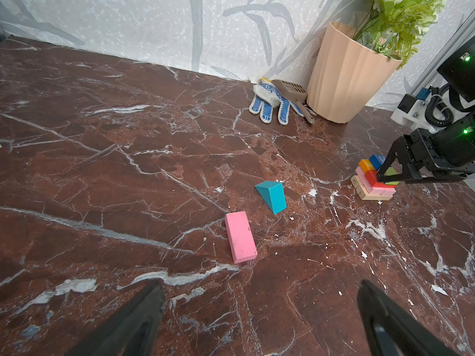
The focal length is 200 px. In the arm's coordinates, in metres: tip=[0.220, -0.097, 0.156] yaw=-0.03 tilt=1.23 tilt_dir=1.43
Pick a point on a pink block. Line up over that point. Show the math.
Pink block: pixel (242, 246)
Spot straight below the gripper: (213, 338)
Error right in the picture ≈ 0.022 m
Error up in the picture ≈ 0.087 m
Picture right, in the arm's axes = (cos(yaw), sin(yaw)) = (cos(-0.03), sin(-0.03)) = (1.000, -0.030)
Picture up, in the arm's axes = (-sin(yaw), cos(yaw)) = (0.030, 1.000)
Move = error right * picture right + error up * picture up = 0.022 * (1.000, -0.030) + 0.087 * (0.030, 1.000) = (0.025, 0.086) m
New position = tip + move = (0.220, -0.097) + (0.025, 0.086) = (0.245, -0.011) m
Distance to move = sqrt(0.025^2 + 0.086^2) = 0.090 m
Already lined up (within 0.02 m)? 0.090 >= 0.02, so no
